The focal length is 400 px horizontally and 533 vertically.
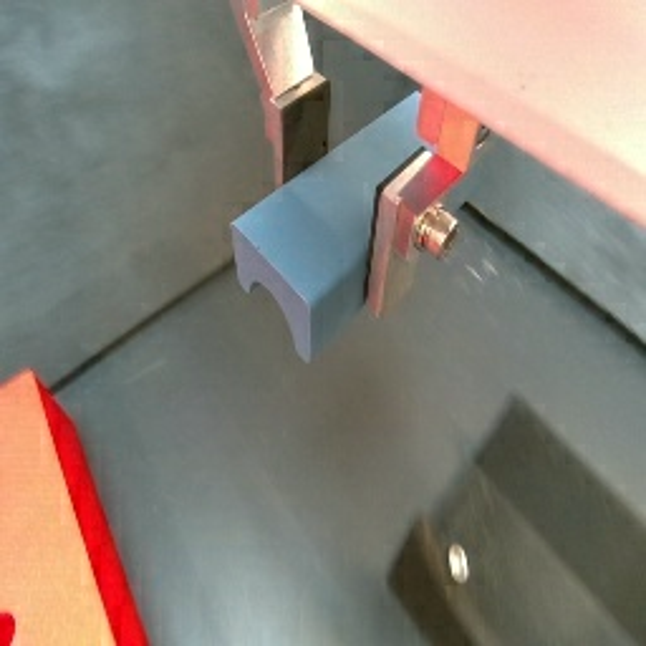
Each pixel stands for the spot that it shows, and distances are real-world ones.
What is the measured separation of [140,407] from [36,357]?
73 millimetres

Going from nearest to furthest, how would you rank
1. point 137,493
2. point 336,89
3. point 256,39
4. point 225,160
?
point 256,39 → point 137,493 → point 225,160 → point 336,89

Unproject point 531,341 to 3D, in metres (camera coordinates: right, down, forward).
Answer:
(0.160, 0.009, 0.292)

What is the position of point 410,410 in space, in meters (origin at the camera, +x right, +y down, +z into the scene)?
(0.064, 0.043, 0.266)

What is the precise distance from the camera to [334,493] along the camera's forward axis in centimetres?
24.0

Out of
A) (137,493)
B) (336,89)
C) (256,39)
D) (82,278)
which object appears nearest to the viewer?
(256,39)

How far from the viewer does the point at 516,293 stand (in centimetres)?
31.4

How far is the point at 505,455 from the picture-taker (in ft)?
0.756

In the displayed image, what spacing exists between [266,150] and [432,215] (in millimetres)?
254

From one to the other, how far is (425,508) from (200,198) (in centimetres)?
23.1

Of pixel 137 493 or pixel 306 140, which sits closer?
pixel 306 140

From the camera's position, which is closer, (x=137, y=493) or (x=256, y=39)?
(x=256, y=39)

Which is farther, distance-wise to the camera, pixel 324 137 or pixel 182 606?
pixel 182 606

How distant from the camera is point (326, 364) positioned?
0.928ft

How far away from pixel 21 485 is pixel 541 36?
0.239 m

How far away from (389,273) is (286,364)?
0.570 ft

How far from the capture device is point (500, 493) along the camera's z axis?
0.232 metres

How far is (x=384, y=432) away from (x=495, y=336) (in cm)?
10.6

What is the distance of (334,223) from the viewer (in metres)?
0.127

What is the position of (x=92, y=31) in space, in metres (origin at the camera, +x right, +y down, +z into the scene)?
(-0.153, -0.151, 0.267)

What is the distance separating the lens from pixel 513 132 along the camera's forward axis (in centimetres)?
6.4

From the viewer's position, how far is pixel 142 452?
25.2 centimetres

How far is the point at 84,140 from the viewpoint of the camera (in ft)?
0.879
